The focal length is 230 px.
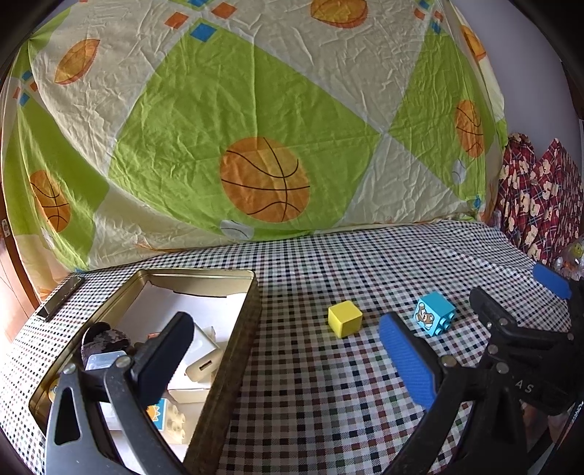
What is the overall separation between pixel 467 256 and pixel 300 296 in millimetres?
334

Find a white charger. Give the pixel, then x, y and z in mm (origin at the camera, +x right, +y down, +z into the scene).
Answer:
(204, 360), at (-64, 88, 154)

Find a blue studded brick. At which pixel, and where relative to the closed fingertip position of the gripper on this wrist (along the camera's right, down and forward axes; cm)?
[434, 314], offset (16.2, 3.5, 6.4)

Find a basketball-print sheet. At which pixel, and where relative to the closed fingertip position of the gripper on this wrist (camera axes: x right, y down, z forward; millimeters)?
[263, 179], offset (-38, -156, 241)

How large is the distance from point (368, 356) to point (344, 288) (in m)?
0.12

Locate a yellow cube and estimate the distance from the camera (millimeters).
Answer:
[345,319], 219 millimeters

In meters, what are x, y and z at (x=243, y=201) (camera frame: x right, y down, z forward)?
(-0.074, -0.085, 0.382)

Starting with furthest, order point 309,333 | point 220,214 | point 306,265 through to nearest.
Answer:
point 220,214 → point 306,265 → point 309,333

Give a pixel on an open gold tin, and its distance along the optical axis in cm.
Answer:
(197, 272), 28.4 cm

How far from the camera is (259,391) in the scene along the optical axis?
0.17 metres

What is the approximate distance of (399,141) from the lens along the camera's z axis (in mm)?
373

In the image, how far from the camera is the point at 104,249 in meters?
0.38

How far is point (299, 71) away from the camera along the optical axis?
295mm

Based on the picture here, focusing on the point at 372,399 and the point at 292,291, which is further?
the point at 292,291

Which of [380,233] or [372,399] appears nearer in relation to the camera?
[372,399]

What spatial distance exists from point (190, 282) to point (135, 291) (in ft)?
0.32

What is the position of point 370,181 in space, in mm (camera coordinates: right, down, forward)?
(168, -136, 404)

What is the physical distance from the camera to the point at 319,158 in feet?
1.21

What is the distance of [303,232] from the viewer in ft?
1.46

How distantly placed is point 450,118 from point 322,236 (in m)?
0.44

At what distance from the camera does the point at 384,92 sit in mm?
326

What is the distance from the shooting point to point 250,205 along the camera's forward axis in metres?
0.39
